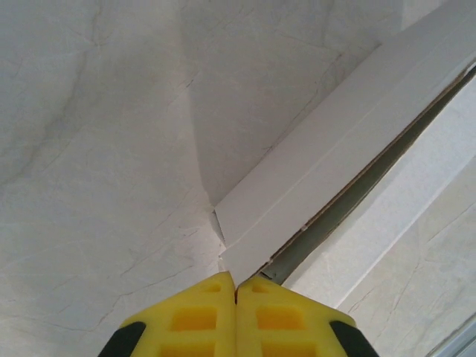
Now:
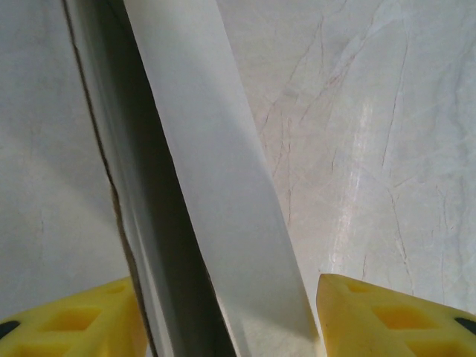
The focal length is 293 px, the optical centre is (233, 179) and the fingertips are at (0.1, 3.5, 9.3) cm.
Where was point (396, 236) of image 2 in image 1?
[400, 291]
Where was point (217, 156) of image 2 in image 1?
out of view
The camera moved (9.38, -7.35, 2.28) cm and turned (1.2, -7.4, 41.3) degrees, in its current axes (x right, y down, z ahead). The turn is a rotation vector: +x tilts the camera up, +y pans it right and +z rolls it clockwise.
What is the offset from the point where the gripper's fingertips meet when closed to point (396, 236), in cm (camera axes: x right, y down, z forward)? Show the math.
In image 1: (400, 291)
Lens distortion: small
Corrected for the turn = (400, 291) rotated by (-1.2, 7.4, -41.3) degrees = (492, 142)
Parallax in x = 492 - 396 = 96 px
Pixels from centre = 492 - 233 = 259 px
Depth = (focal length × move right - pixels from centre × move ahead) / parallax = (293 × 9.38 - 259 × 2.28) / 96 = (2748.34 - 590.52) / 96 = 2157.82 / 96 = 22.5 cm
Right of the camera ≈ 12.7 cm
Down from the camera ≈ 4.4 cm
From the fingertips = (right, down, depth) - fingertips = (12.7, 4.4, 22.5) - (0.1, 3.5, 9.3) = (12.6, 0.9, 13.2) cm
Would the fingertips close on that exact spot? no
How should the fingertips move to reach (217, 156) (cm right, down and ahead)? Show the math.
In image 1: out of view, so can't triangulate
Depth by eye ≈ 8.4 cm
Right of the camera = (x - centre x) × depth / focal length = (217 - 233) × 8.4 / 293 = -0.5 cm
Down from the camera = (y - centre y) × depth / focal length = (156 - 179) × 8.4 / 293 = -0.7 cm
From the fingertips = (right, down, depth) - fingertips = (-0.5, -0.7, 8.4) - (0.1, 3.5, 9.3) = (-0.6, -4.2, -0.9) cm
Would the fingertips close on that exact spot? no
